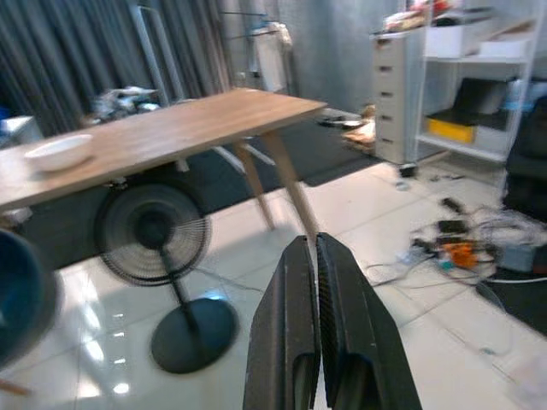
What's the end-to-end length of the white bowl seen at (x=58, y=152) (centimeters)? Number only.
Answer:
15
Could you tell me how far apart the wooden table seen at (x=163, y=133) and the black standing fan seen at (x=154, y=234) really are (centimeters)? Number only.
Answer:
28
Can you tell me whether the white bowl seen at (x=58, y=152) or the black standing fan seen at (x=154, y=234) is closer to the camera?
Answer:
white bowl
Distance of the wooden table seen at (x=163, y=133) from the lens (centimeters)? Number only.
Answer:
89
